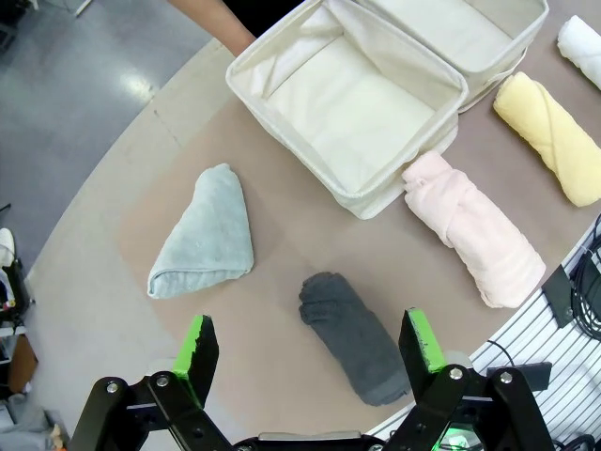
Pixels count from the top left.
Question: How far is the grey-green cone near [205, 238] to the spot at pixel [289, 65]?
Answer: Around 32.2 cm

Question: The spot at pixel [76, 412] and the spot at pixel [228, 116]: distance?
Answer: Around 238.7 cm

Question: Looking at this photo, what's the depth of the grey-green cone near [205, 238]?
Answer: Around 44.3 cm

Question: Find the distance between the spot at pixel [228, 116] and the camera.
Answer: Around 57.3 cm

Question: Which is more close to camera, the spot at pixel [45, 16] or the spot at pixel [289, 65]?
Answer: The spot at pixel [289, 65]

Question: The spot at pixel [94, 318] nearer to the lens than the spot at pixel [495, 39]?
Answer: No

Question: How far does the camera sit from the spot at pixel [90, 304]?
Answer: Around 174.9 cm

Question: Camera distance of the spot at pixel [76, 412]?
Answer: Around 177.2 cm

